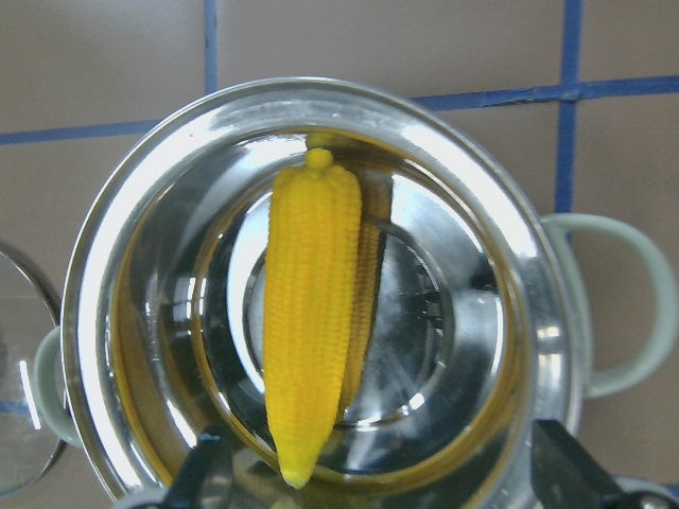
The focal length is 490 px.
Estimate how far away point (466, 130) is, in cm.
31.1
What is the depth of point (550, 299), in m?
0.18
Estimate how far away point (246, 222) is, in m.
0.29
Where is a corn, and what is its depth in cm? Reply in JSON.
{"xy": [314, 217], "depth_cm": 25.0}
